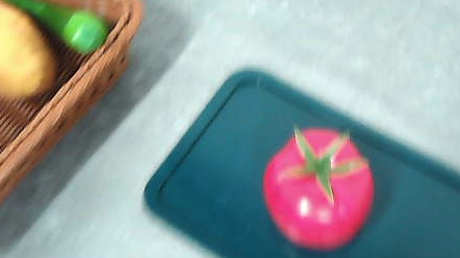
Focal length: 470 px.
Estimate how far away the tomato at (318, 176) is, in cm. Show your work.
Actual size: about 8.4 cm
Endpoints: (318, 129), (318, 249)
Apparent size = 249 - 129 = 120 px
Distance = focal length * actual size / apparent size = 470 * 8.4 / 120 = 32.9 cm
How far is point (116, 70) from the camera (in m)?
0.409
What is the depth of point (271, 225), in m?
0.371
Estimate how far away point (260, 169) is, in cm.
38.9
